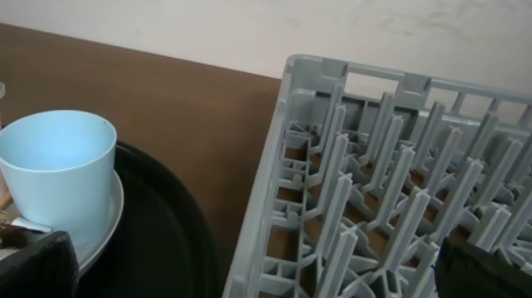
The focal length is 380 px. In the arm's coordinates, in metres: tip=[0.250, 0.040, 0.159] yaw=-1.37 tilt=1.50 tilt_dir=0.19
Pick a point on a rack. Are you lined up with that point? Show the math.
Rack: at (410, 197)
Going straight down, the gripper lands: below the picture
Gap right in the picture ≈ 0.128 m
Gap up in the picture ≈ 0.152 m
Picture right, in the arm's axes = (cos(yaw), sin(yaw)) = (cos(-1.37), sin(-1.37)) = (0.199, -0.980)
Picture up, in the arm's axes = (-sin(yaw), cos(yaw)) = (0.980, 0.199)
Move = gap right × picture right + gap up × picture up = 0.128 × (0.199, -0.980) + 0.152 × (0.980, 0.199) = (0.174, -0.095) m
Goal = tip + move = (0.250, 0.040) + (0.174, -0.095) = (0.424, -0.055) m
Length of the move = √(0.174² + (-0.095)²) = 0.198 m
Lined up (within 0.02 m)? 0.198 ≥ 0.02, so no
